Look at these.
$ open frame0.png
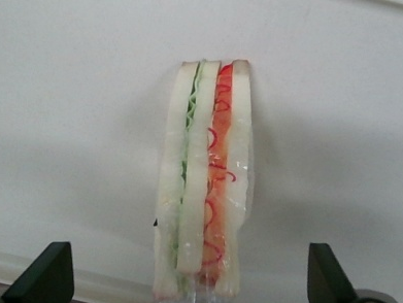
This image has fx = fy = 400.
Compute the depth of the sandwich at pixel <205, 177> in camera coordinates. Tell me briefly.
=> I'd say 225 mm.
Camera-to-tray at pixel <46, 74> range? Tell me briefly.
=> It's about 284 mm away.
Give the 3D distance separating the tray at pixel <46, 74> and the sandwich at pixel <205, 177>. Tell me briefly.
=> My estimate is 144 mm.
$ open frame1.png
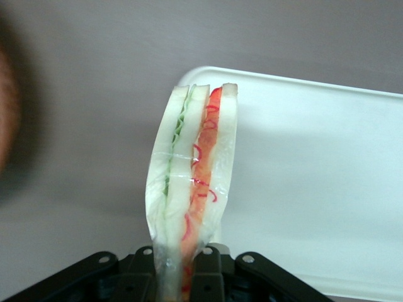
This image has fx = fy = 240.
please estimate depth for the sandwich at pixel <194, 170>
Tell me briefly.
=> Approximately 133 mm.
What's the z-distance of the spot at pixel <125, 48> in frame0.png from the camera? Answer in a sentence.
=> The camera is 273 mm from the spot at pixel <125, 48> in frame0.png.
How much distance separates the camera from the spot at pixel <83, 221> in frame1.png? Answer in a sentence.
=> The camera is 313 mm from the spot at pixel <83, 221> in frame1.png.
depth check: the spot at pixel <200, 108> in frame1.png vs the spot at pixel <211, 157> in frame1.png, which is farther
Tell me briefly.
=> That's the spot at pixel <200, 108> in frame1.png.
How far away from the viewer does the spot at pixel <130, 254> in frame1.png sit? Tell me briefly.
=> I'd estimate 117 mm.
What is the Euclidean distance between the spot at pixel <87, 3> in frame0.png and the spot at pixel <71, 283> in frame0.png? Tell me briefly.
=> 188 mm or so.
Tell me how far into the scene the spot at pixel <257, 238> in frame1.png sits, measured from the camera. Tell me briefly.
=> That's 315 mm.
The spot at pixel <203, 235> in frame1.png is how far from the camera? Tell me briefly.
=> Approximately 119 mm.
